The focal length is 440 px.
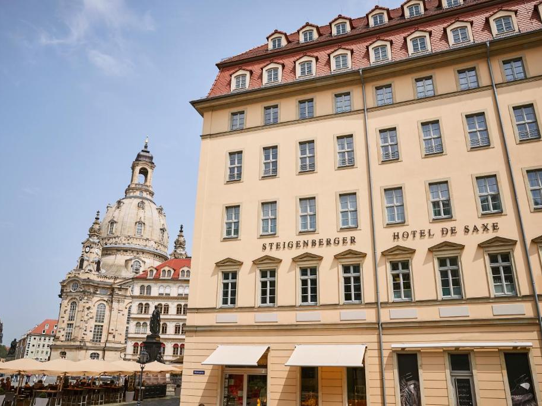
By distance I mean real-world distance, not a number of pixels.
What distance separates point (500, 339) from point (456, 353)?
1.82 m

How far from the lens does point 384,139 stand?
23051 mm

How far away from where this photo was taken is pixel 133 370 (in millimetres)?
31414

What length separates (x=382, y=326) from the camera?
19769 mm

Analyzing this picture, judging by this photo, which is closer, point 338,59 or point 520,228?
point 520,228

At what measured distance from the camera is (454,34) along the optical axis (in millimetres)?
23008

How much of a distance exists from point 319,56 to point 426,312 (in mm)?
15481

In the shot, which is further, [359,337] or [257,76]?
[257,76]

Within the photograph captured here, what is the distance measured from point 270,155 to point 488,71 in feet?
39.1

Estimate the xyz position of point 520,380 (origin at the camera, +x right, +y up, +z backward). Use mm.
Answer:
(9804, -6974, -17413)

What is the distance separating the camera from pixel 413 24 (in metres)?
24.8

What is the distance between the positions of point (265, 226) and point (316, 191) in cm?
328

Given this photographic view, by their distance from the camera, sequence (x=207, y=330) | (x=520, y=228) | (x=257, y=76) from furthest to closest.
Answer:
(x=257, y=76), (x=207, y=330), (x=520, y=228)

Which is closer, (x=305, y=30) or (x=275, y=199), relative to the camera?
(x=275, y=199)

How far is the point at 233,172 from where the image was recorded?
84.3 feet

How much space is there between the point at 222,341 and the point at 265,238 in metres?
5.61

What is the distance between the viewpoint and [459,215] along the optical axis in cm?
2032

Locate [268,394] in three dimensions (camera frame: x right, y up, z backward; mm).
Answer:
(-112, -8896, -20547)

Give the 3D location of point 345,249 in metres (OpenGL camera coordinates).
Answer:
(3.64, -2.27, -21.64)

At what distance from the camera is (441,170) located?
70.1 ft

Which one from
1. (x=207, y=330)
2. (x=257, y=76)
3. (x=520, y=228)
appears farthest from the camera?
(x=257, y=76)

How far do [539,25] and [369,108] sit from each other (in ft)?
29.2

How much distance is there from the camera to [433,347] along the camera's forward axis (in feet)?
61.1
